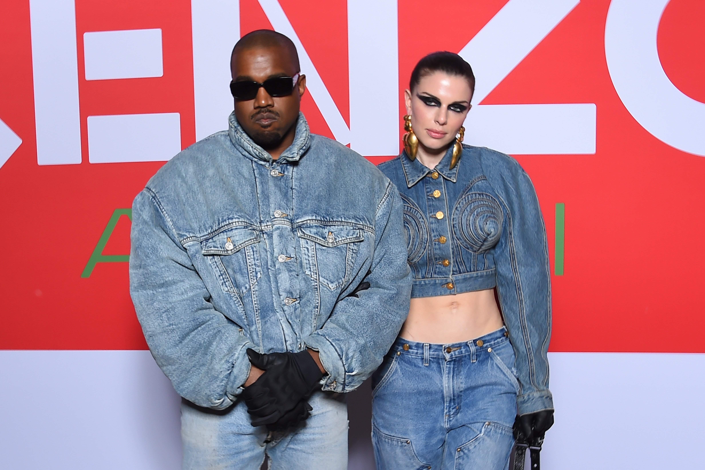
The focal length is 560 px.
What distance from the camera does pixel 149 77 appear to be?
2.52 meters

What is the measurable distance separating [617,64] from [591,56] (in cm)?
11

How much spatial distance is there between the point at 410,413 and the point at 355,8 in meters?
1.65

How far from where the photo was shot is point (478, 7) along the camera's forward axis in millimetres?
2361

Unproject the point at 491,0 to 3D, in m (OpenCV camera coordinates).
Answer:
(0.59, -0.98, 2.36)

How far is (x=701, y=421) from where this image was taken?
7.93 feet

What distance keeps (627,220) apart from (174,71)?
2.08 metres

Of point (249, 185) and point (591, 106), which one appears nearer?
point (249, 185)

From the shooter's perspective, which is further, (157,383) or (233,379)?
(157,383)

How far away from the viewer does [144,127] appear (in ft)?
8.31

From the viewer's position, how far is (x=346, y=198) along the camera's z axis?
61.3 inches

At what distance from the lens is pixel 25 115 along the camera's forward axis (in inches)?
103

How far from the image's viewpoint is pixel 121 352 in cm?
263

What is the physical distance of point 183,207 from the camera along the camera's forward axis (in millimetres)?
1460

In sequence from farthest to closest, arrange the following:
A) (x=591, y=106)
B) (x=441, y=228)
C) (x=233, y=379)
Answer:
1. (x=591, y=106)
2. (x=441, y=228)
3. (x=233, y=379)

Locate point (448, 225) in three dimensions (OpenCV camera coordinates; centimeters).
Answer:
(31, -3, 181)

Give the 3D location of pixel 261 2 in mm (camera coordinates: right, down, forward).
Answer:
(-394, -1005, 2434)

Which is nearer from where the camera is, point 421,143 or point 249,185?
point 249,185

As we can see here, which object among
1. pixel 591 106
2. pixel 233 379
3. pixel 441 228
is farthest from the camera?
pixel 591 106

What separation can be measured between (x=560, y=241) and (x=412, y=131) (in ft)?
3.18

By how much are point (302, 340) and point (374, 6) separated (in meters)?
1.56

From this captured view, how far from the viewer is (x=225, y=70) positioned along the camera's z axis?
246 centimetres

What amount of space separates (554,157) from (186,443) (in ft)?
5.92
